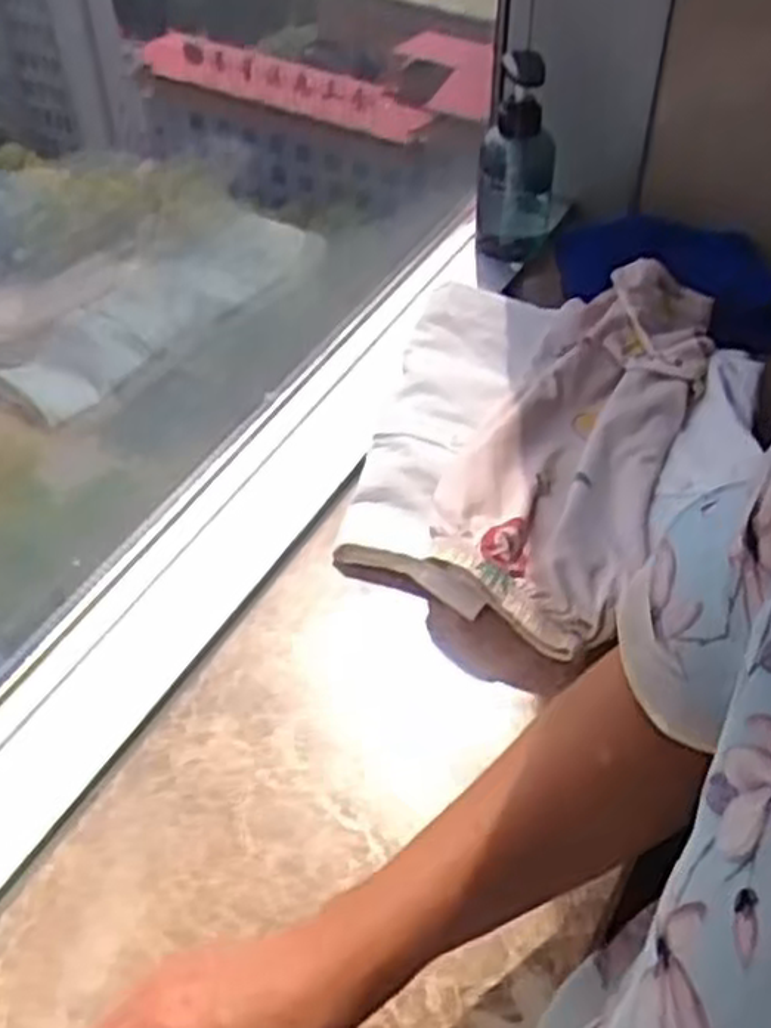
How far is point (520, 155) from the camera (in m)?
0.896
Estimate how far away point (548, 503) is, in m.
0.748
